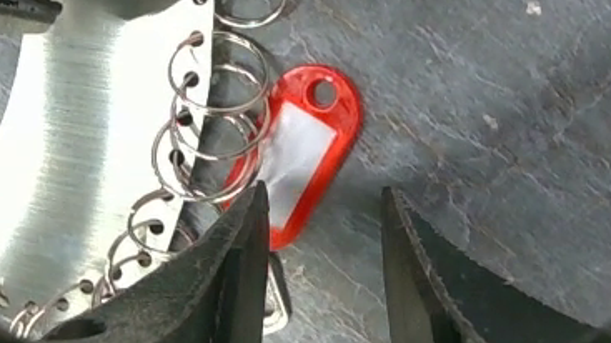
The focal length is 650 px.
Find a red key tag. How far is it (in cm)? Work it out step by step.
Pixel: (298, 150)
Edges: (265, 138), (333, 176)
Apparent size = √((333 − 265)² + (176 − 138)²) = 78 px
Actual size ≈ 1.8 cm
Distance from the camera = focal length × actual size ÷ apparent size = 650 × 1.8 ÷ 78 = 15.0 cm
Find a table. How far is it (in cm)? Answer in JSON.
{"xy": [603, 47], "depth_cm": 13.6}
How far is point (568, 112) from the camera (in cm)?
14.0
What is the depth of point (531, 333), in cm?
7.1
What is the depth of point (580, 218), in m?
0.144
